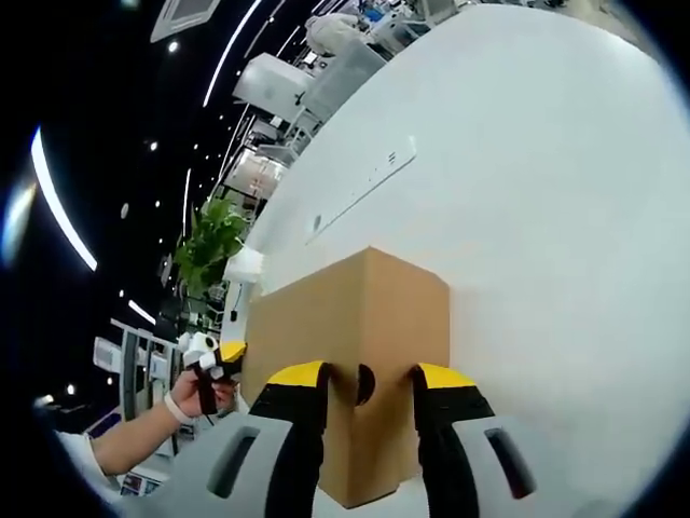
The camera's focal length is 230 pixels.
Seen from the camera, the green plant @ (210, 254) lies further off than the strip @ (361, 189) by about 0.24 metres.
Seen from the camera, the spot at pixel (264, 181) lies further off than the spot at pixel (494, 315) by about 4.17 metres.
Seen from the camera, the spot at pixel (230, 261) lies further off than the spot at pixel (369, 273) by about 0.55 metres.
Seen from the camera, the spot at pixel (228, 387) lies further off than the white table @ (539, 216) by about 0.16 metres.
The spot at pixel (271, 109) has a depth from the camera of 4.21 metres.
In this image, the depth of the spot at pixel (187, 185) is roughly 4.07 metres.
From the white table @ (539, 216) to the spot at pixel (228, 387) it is 0.47 metres.
